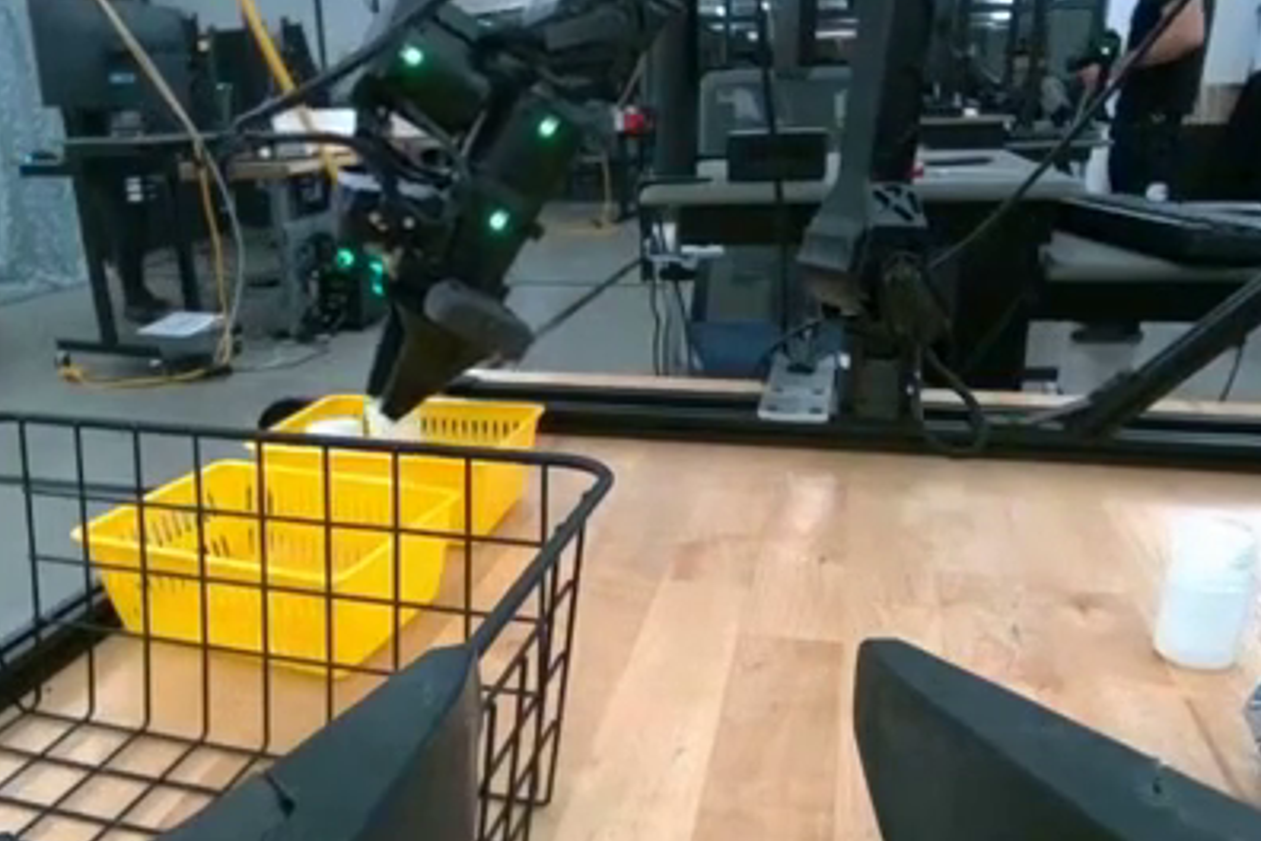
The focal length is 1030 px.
Suppose I mirror this picture across its vertical axis. Would the yellow basket at (230, 606) then appear on the left or right?
A. right
B. left
A
If this photo were flipped top-to-bottom, on which side would the yellow basket at (230, 606) appear, left or right?
A. left
B. right
A
